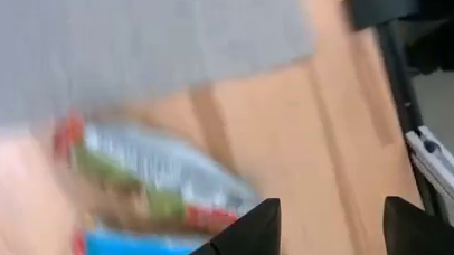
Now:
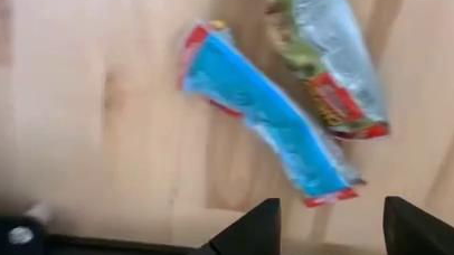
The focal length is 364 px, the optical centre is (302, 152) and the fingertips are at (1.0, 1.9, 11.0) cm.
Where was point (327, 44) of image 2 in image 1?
[180, 181]
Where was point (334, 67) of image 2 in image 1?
[197, 194]
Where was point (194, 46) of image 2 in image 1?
[81, 253]
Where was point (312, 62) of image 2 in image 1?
[176, 204]
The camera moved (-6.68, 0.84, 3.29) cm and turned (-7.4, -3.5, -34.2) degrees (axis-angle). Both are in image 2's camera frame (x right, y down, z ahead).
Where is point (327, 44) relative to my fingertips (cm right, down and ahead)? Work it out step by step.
In image 1: (180, 181)
Lens distortion: small
With the camera's turn undone = (180, 181) rotated by (7.4, 3.5, 34.2) degrees = (220, 70)
Parallax in x = 220 - 327 = -107 px
Pixels from centre = 220 - 302 = -82 px
Depth = (focal length × move right - pixels from centre × move ahead) / parallax = (364 × (-6.68) - (-82) × 3.29) / (-107) = (-2431.52 - (-269.78)) / (-107) = -2161.74 / (-107) = 20.2 cm
Right of the camera = (x - centre x) × depth / focal length = (327 - 302) × 20.2 / 364 = 1.4 cm
Down from the camera = (y - centre y) × depth / focal length = (44 - 152) × 20.2 / 364 = -6.0 cm
From the fingertips = (right, down, depth) - fingertips = (1.4, -6.0, 20.2) - (1.0, 1.9, 11.0) = (0.4, -7.9, 9.2) cm
Would the fingertips close on that exact spot? no
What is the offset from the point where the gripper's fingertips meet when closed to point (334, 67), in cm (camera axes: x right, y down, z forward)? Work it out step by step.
In image 1: (197, 194)
Lens distortion: small
With the camera's turn undone = (197, 194) rotated by (7.4, 3.5, 34.2) degrees = (227, 90)
Parallax in x = 227 - 334 = -107 px
Pixels from centre = 227 - 302 = -75 px
Depth = (focal length × move right - pixels from centre × move ahead) / parallax = (364 × (-6.68) - (-75) × 3.29) / (-107) = (-2431.52 - (-246.75)) / (-107) = -2184.77 / (-107) = 20.4 cm
Right of the camera = (x - centre x) × depth / focal length = (334 - 302) × 20.4 / 364 = 1.8 cm
Down from the camera = (y - centre y) × depth / focal length = (67 - 152) × 20.4 / 364 = -4.8 cm
From the fingertips = (right, down, depth) - fingertips = (1.8, -4.8, 20.4) - (1.0, 1.9, 11.0) = (0.8, -6.7, 9.4) cm
Would the fingertips close on that exact spot? no
